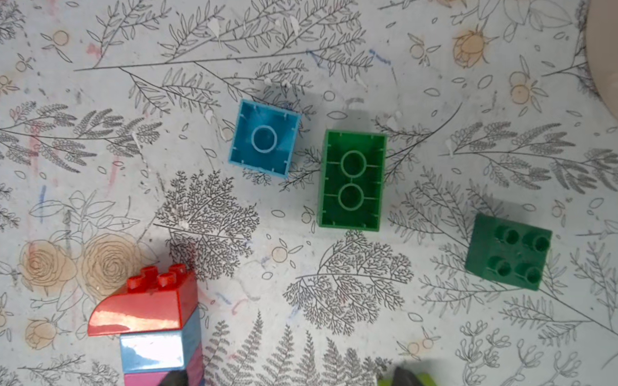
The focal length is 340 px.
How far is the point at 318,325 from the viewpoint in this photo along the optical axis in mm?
203

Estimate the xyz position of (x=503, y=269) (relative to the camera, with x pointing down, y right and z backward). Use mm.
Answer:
(38, 103, -189)

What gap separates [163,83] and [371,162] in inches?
4.91

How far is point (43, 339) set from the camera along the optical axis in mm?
193

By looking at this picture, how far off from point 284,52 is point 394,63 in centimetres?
6.3

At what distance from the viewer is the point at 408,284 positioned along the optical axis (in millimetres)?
206

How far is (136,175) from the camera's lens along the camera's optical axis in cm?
19.3

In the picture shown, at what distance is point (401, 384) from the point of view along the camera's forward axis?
0.293 feet

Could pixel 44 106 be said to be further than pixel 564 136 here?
No

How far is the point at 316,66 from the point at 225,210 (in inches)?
3.67

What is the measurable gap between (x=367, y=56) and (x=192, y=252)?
147 millimetres

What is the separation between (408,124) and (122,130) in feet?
0.544

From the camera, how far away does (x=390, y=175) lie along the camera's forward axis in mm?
202

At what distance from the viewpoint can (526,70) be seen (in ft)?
0.673

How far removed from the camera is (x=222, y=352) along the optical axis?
0.200 meters

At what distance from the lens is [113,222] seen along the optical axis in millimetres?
193

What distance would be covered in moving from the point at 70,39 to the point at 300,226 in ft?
0.545

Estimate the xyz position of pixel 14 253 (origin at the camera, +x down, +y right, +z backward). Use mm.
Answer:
(33, -174, -190)

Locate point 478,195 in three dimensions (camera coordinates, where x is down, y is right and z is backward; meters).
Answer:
(0.002, 0.098, -0.206)
